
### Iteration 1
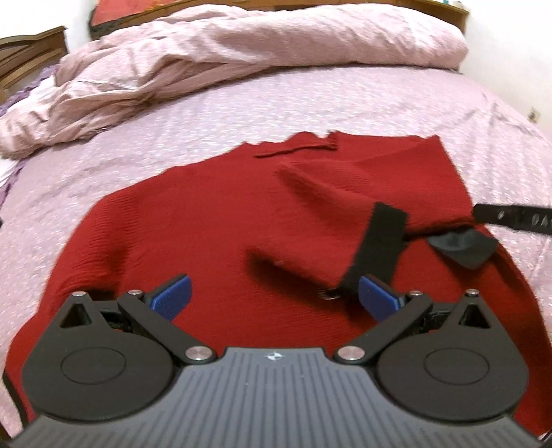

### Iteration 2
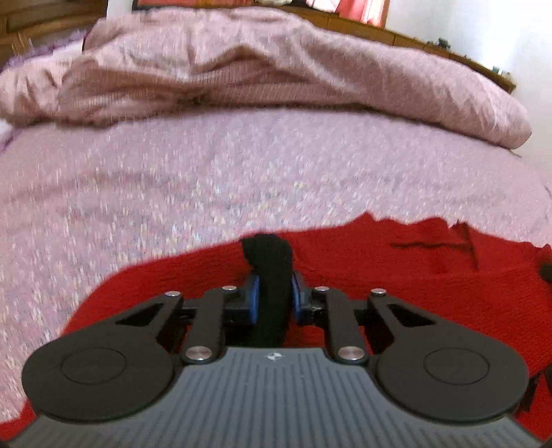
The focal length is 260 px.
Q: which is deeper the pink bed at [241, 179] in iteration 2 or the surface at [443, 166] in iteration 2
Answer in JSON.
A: {"estimate": "surface at [443, 166] in iteration 2"}
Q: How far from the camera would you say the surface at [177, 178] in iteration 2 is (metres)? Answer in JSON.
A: {"estimate_m": 0.28}
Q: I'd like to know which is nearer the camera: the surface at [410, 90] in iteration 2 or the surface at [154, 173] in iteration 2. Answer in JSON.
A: {"estimate": "surface at [154, 173] in iteration 2"}
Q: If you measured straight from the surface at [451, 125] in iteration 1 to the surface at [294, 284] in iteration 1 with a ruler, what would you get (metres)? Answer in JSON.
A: {"estimate_m": 0.43}
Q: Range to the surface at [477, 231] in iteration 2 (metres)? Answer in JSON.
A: {"estimate_m": 0.24}
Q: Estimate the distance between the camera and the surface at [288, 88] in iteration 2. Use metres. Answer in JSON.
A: {"estimate_m": 0.44}
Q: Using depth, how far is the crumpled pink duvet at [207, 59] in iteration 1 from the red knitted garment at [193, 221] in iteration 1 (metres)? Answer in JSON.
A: {"estimate_m": 0.45}
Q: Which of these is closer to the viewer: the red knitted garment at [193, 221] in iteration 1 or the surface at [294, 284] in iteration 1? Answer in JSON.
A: {"estimate": "surface at [294, 284] in iteration 1"}
